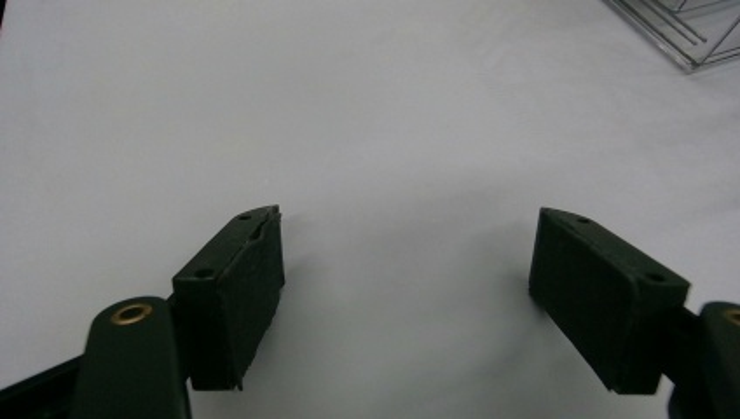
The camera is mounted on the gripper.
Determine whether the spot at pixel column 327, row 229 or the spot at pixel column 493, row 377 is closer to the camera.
The spot at pixel column 493, row 377.

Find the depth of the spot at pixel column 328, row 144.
7.2 inches.

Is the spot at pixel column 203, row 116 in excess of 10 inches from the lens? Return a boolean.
False

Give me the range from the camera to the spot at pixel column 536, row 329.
5.5 inches.

